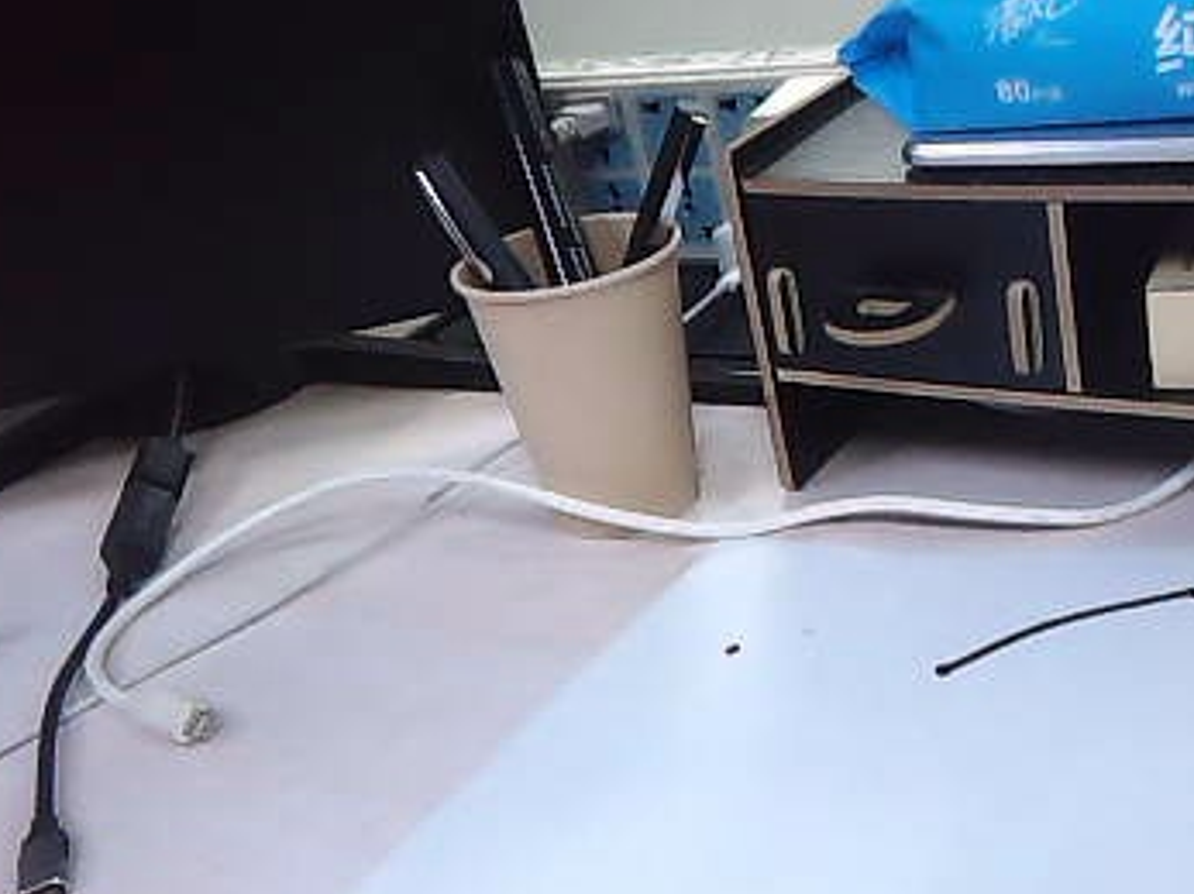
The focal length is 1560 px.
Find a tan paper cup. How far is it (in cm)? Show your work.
Location: (586, 355)
Edge pixels: (497, 375), (686, 361)
Apparent span = √((686 − 497)² + (375 − 361)²) = 190 px
Physical span ≈ 6.2 cm
Depth = focal length × physical span ÷ apparent span = 1560 × 6.2 ÷ 190 = 50.9 cm
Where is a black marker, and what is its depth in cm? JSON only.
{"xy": [686, 128], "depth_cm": 49.8}
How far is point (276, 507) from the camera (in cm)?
57.5
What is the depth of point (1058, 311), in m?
0.456
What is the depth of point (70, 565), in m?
0.581
